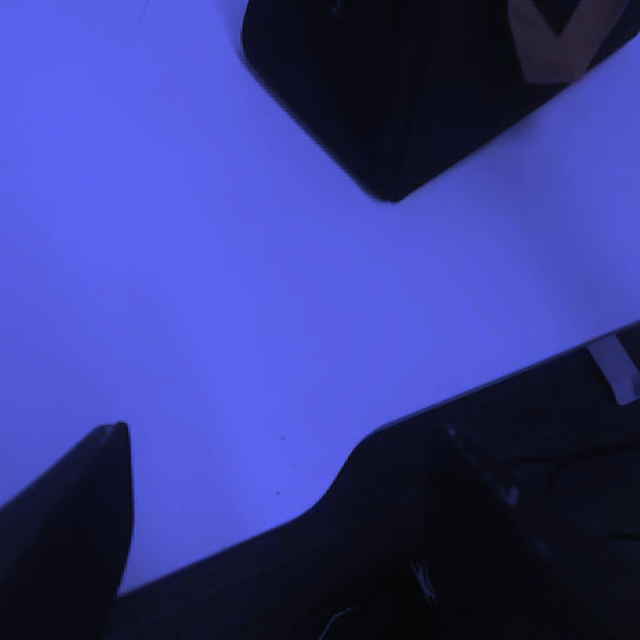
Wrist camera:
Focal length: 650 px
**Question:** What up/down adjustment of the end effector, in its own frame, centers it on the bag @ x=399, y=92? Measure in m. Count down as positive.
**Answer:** -0.051

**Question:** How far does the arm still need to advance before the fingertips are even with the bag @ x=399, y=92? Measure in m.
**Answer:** 0.235

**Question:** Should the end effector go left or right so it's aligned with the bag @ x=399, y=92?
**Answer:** right

